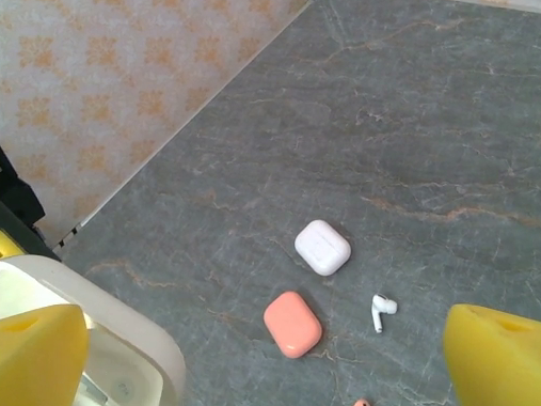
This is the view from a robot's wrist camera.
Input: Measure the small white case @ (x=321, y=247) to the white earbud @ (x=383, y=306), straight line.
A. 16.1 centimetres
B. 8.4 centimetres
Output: B
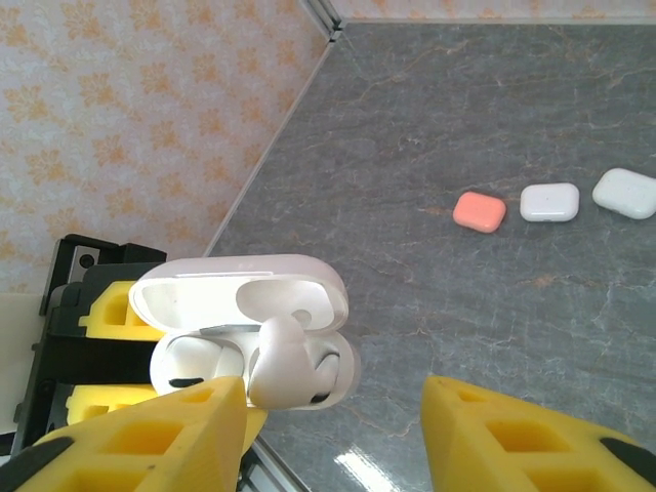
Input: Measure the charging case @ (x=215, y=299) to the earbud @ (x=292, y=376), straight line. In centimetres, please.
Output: 2.8 centimetres.
